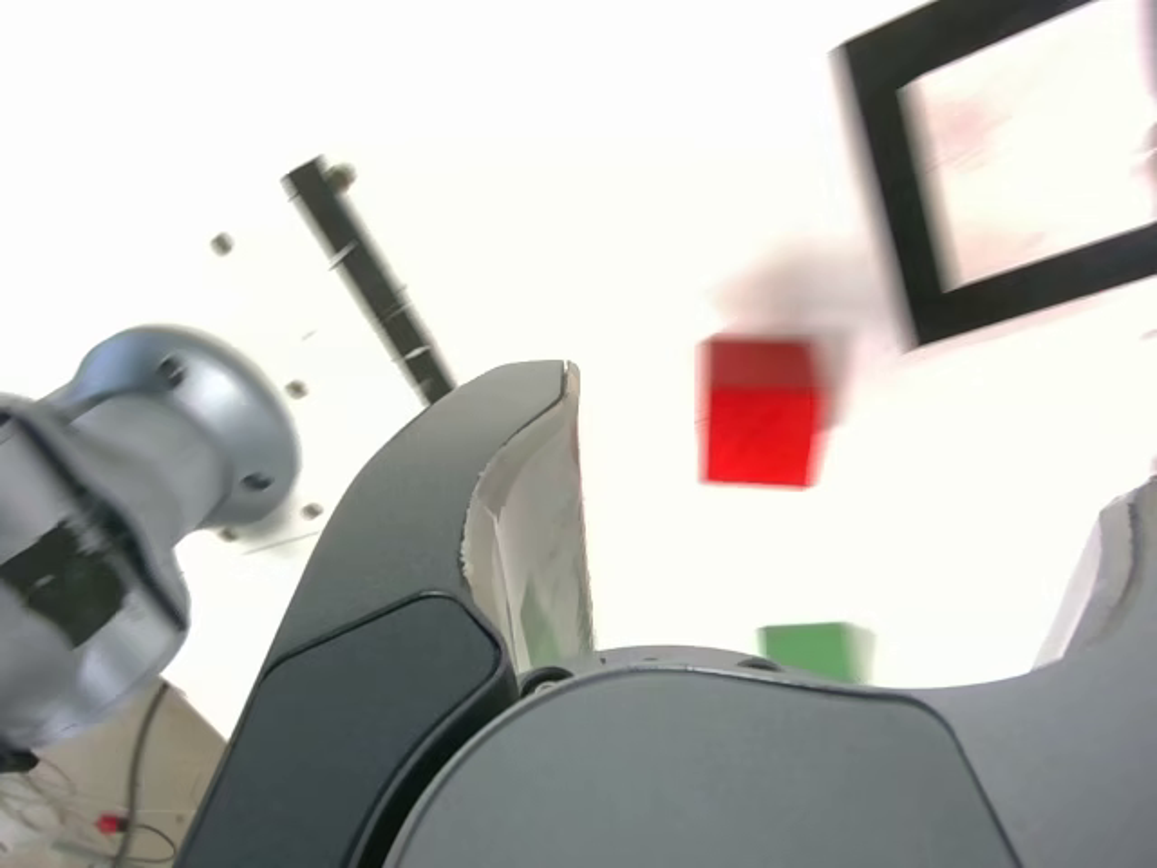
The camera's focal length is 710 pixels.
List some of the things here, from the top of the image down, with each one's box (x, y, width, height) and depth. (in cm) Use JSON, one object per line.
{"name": "black square frame", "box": [842, 0, 315, 345], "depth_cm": 21.0}
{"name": "black strip", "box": [284, 159, 170, 244], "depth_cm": 27.3}
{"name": "black strip", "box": [926, 224, 231, 118], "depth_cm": 22.6}
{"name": "red cube", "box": [701, 336, 122, 150], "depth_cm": 23.2}
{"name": "green block", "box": [759, 622, 112, 62], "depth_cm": 31.9}

